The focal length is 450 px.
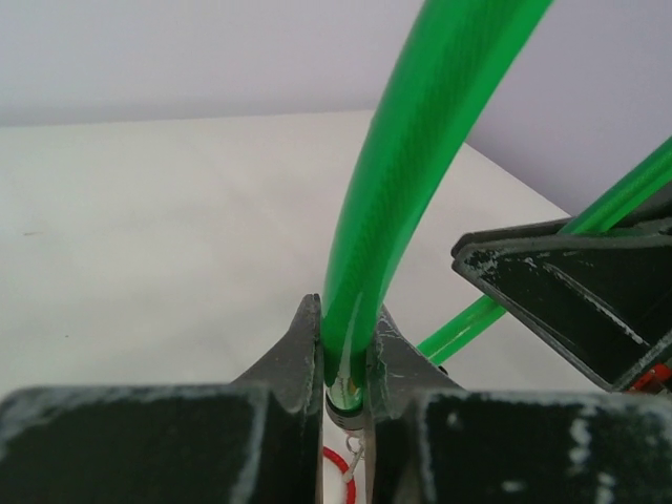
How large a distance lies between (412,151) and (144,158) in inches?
19.31

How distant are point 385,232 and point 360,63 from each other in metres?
0.721

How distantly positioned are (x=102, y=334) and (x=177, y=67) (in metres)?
0.373

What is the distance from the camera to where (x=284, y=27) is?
61.3 cm

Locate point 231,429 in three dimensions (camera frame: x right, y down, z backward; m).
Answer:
(-0.008, 0.013, -0.034)

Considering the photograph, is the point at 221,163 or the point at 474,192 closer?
the point at 221,163

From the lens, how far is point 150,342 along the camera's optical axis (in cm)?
32.6

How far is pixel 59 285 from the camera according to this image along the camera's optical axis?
1.125 ft

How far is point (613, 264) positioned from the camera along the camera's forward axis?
166 millimetres

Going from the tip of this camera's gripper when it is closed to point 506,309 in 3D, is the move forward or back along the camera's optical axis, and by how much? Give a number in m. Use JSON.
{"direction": "forward", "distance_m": 0.037}

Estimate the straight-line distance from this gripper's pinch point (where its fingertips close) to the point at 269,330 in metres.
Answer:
0.225

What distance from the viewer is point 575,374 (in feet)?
1.362

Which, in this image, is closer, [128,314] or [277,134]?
[128,314]

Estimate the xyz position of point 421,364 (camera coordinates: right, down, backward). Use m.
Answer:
(0.017, 0.022, -0.089)

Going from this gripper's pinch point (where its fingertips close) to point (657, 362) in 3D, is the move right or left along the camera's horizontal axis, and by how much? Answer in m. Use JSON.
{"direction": "right", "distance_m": 0.119}

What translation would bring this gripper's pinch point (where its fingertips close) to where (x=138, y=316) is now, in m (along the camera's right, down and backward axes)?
(-0.151, 0.030, -0.191)

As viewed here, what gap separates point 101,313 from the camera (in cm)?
33.4

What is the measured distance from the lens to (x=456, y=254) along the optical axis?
19.3 cm

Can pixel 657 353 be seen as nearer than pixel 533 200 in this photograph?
Yes

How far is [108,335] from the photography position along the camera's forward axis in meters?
0.321

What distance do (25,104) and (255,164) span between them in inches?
9.62

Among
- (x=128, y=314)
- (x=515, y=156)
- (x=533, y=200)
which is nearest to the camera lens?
(x=128, y=314)

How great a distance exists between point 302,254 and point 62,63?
32.8 centimetres

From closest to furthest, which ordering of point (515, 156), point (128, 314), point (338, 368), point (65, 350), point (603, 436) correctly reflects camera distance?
point (603, 436) → point (338, 368) → point (65, 350) → point (128, 314) → point (515, 156)

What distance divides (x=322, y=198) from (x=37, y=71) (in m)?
0.323

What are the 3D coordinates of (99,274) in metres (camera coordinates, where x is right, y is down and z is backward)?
(-0.185, 0.018, -0.361)

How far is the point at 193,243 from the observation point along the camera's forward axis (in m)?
0.417
